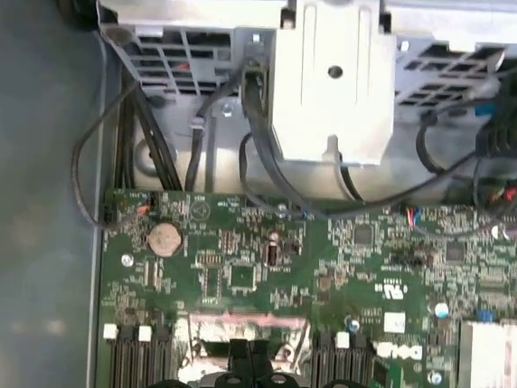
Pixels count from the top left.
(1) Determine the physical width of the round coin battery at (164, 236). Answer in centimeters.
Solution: Around 2 centimeters.
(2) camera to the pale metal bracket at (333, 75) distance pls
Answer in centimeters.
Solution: Around 14 centimeters.
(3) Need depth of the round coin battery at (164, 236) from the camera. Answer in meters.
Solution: Around 0.22 meters.
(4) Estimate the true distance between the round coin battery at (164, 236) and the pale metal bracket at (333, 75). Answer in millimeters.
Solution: Around 130 millimeters.
